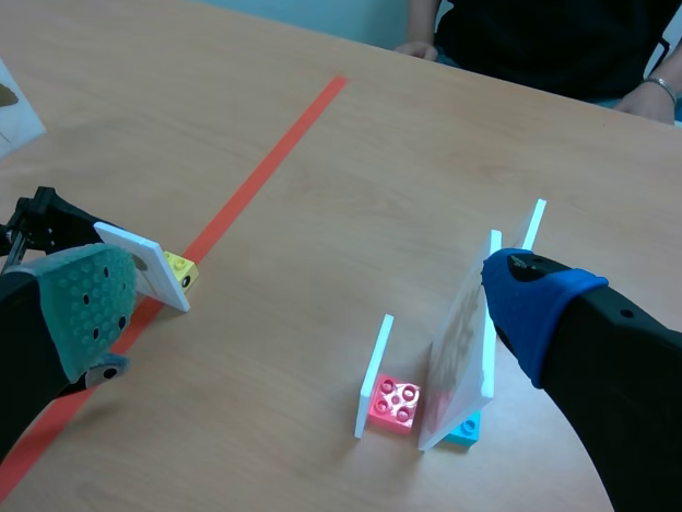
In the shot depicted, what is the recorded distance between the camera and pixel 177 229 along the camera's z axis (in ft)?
1.391

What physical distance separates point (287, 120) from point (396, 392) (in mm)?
354

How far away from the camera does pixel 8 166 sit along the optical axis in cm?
47.3

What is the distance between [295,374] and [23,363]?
272mm

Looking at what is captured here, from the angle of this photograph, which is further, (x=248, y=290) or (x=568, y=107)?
(x=568, y=107)

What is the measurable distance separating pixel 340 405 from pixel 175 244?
0.720ft

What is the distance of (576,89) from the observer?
0.716 metres

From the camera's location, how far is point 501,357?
13.77 inches

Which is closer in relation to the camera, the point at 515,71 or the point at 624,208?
the point at 624,208

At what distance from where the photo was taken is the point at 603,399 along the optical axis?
0.242ft

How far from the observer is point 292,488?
29.4cm

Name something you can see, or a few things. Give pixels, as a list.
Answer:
- yellow brick (181, 274)

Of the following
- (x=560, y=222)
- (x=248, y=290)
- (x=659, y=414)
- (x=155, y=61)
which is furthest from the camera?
(x=155, y=61)

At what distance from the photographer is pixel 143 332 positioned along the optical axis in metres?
0.360

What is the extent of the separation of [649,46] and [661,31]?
0.99 inches

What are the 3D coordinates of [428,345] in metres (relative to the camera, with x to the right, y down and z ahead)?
(0.074, 0.074, 0.356)

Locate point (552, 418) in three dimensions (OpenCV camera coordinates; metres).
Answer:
(0.162, 0.124, 0.321)

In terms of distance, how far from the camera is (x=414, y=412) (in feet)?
1.069
